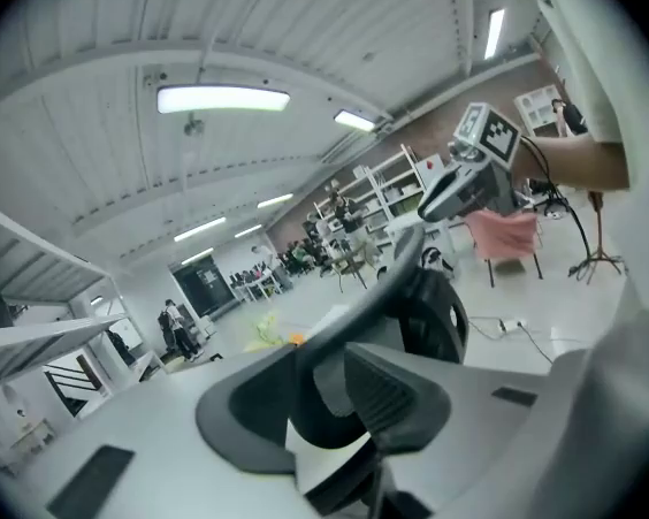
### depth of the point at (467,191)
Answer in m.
The camera is separated from the point at (467,191) by 0.199 m.

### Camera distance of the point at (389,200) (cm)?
The point at (389,200) is at a depth of 400.5 cm.

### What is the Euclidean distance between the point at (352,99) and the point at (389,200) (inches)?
The distance separating the point at (352,99) and the point at (389,200) is roughly 97.0 in.

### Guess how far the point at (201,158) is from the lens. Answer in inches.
The distance between the lens and the point at (201,158) is 76.3 in.

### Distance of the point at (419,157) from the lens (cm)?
Looking through the camera, the point at (419,157) is about 356.3 cm away.

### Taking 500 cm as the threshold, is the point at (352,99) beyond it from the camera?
No.

